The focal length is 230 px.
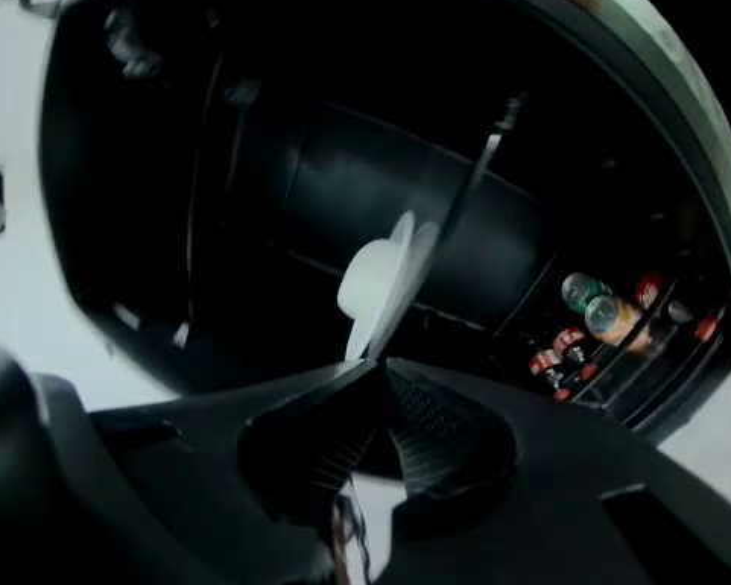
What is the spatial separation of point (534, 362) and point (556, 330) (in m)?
0.072

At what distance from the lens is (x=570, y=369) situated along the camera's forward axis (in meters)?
0.302

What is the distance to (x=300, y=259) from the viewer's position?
0.400m

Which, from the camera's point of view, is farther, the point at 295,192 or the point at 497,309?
the point at 497,309

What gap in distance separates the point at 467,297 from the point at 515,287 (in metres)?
0.093

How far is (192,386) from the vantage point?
0.627 ft

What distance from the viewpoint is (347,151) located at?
0.955 ft

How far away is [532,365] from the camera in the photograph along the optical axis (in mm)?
362

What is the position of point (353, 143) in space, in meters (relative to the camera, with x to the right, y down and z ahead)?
(-0.020, -0.211, 0.284)

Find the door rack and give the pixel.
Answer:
(636, 366)

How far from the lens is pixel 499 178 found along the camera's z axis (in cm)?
27.7

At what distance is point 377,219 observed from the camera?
1.122 feet

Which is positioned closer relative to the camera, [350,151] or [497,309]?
[350,151]

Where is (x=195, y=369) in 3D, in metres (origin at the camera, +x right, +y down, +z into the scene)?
(-0.170, 0.083, 0.203)

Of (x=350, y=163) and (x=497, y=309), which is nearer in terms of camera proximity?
(x=350, y=163)

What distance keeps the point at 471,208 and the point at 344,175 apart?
20.3 cm

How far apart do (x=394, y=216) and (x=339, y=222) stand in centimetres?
8.9

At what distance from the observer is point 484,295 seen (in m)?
0.391
